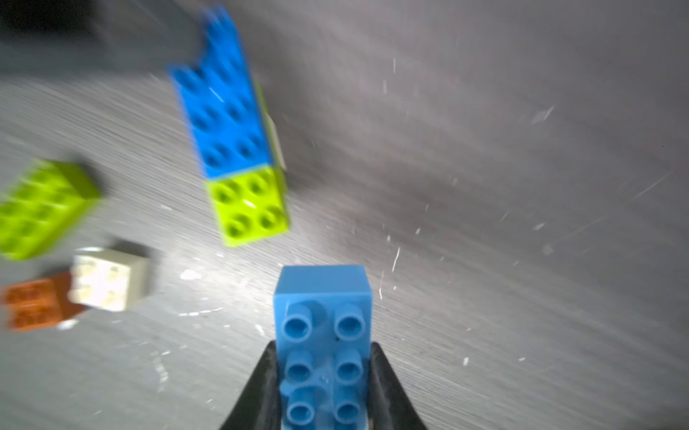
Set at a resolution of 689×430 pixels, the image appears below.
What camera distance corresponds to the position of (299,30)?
0.528 ft

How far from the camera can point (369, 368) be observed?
0.08 metres

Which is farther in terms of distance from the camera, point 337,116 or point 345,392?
point 337,116

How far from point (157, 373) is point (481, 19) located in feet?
1.10

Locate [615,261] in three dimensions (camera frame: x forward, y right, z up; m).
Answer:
(0.173, 0.200, -0.030)

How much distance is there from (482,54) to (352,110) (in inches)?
3.66

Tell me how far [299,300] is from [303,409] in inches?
1.47

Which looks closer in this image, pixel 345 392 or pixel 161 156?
pixel 345 392

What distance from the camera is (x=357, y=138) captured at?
167 mm

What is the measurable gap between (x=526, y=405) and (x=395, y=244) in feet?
0.51

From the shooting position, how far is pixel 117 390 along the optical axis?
0.19 meters

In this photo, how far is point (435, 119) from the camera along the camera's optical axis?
165 mm

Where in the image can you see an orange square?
[35, 303]

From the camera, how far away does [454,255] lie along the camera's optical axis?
174 millimetres

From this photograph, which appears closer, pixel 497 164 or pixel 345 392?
pixel 345 392

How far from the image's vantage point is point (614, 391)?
0.18 meters

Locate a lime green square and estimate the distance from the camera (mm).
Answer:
(249, 204), 116 mm

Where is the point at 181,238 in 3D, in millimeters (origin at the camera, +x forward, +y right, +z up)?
(177, -113, -15)

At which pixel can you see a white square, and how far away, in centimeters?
[108, 278], 16.1 centimeters

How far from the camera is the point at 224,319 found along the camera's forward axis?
0.18 m
